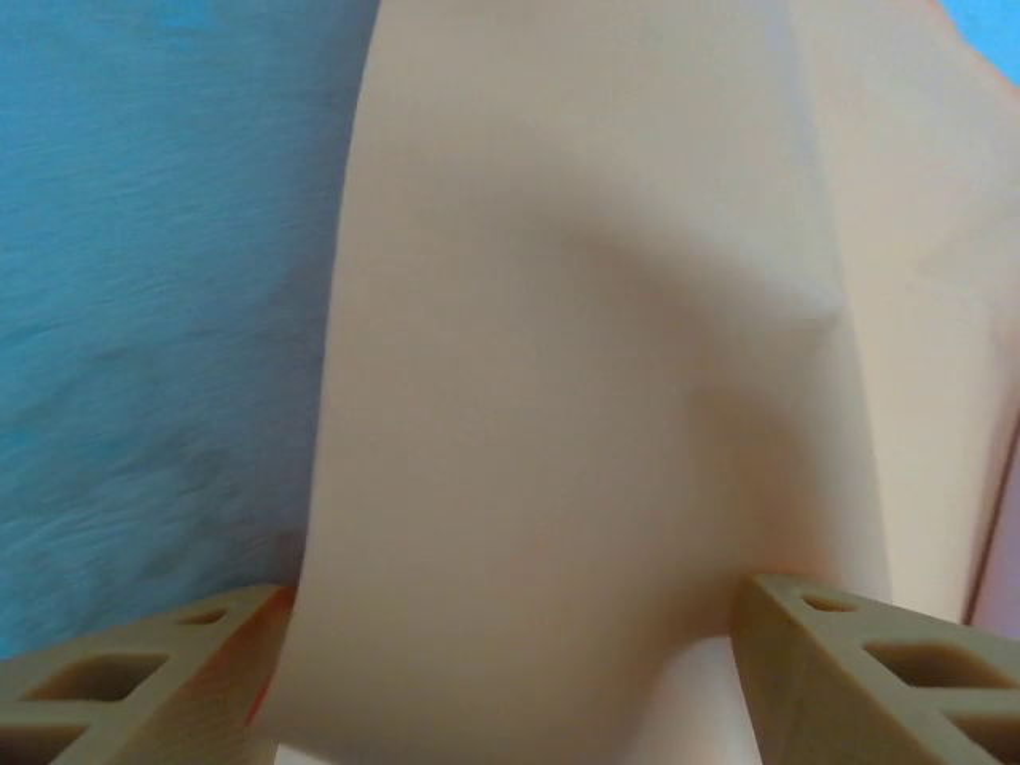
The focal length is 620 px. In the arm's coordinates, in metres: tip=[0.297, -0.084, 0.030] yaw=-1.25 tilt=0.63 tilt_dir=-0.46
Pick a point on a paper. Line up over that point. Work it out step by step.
Paper: pixel (663, 346)
Where the gripper would land: (477, 581)
Gap right in the image ≈ 0.034 m
Gap up in the image ≈ 0.040 m
Image right, in the arm's axes = (cos(yaw), sin(yaw)) = (cos(-1.25), sin(-1.25)) = (0.315, -0.949)
Image up, in the arm's axes = (-sin(yaw), cos(yaw)) = (0.949, 0.315)
Move = gap right * image right + gap up * image up = 0.034 * (0.315, -0.949) + 0.040 * (0.949, 0.315) = (0.049, -0.020) m
Goal = tip + move = (0.297, -0.084) + (0.049, -0.020) = (0.346, -0.104) m
Distance to move = sqrt(0.049^2 + (-0.020)^2) = 0.053 m
Lined up to begin with (within 0.02 m)? 0.053 >= 0.02, so no
